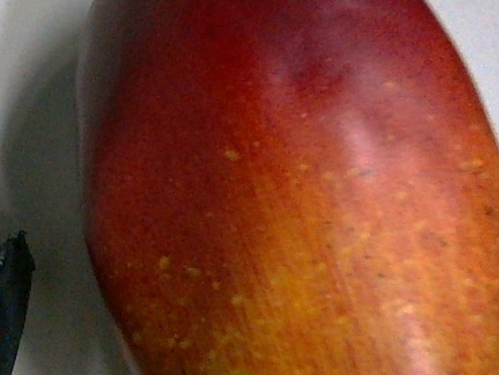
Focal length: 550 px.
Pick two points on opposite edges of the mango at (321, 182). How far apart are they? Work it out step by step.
True span ≈ 5.2 cm
Edge pixels: (89, 250), (491, 133)
Span in the image = √((491 - 89)² + (250 - 133)²) = 419 px
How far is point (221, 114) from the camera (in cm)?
6.2
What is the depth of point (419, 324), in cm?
5.7
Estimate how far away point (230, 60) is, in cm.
6.3
